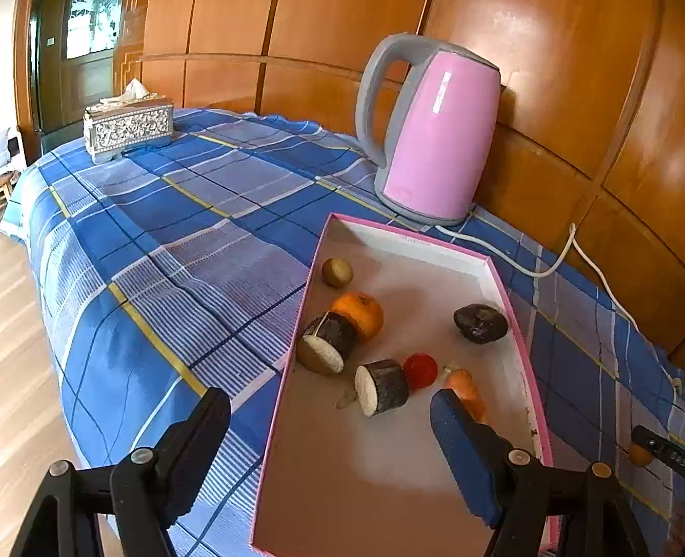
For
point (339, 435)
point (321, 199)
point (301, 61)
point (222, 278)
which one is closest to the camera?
point (339, 435)

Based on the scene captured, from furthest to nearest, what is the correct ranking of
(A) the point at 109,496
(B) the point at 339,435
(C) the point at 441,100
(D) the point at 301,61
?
(D) the point at 301,61 → (C) the point at 441,100 → (B) the point at 339,435 → (A) the point at 109,496

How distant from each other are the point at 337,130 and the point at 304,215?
0.379 m

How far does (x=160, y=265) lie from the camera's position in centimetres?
25.7

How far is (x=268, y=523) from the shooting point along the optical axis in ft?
0.412

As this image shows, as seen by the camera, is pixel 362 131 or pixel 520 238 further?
pixel 520 238

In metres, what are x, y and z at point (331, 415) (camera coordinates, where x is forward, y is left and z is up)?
(0.188, 0.006, -0.087)

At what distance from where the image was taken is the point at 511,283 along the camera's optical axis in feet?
1.174

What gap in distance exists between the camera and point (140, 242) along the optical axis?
0.274 meters

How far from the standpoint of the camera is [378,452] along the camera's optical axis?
0.174m

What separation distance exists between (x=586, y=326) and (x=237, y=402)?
1.474 feet

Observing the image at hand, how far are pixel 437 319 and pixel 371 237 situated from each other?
0.367ft

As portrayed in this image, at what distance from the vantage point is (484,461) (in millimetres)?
67

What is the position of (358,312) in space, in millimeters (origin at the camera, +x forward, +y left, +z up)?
(216, -11, -23)

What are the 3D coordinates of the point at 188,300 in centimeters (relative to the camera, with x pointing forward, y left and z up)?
(23.2, 12.4, -1.6)

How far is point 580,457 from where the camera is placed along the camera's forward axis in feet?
0.636

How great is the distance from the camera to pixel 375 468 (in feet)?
0.543

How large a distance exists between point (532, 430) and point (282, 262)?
262 millimetres

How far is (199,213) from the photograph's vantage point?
0.338 m

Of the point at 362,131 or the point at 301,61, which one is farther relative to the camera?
the point at 301,61

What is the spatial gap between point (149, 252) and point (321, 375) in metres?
0.205

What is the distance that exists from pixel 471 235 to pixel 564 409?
271mm

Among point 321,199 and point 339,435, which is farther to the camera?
point 321,199
